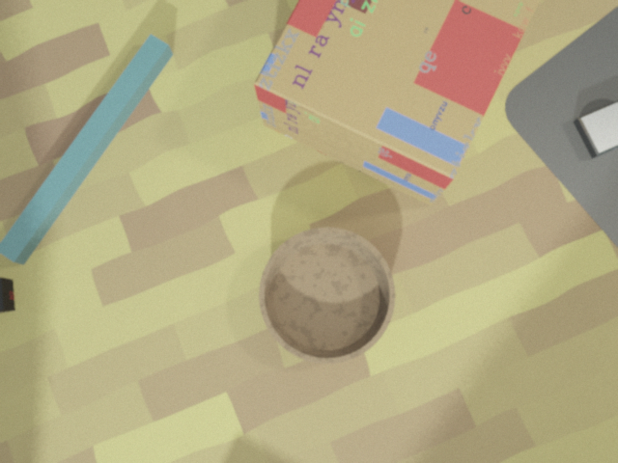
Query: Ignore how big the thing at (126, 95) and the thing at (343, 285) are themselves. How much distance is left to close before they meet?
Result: approximately 87 mm
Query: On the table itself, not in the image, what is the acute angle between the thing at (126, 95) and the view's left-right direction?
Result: approximately 57°
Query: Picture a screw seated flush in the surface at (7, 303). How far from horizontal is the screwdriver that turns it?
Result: approximately 2°
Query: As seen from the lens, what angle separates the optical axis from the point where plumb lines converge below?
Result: approximately 9°
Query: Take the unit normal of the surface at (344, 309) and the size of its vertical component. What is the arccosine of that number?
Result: approximately 0°
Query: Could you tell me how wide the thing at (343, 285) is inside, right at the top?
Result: approximately 49 mm
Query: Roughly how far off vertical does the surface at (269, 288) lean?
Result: approximately 16°
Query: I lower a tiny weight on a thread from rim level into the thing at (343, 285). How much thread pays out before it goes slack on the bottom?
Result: approximately 12 mm
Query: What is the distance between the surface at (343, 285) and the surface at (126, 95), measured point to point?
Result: approximately 121 mm
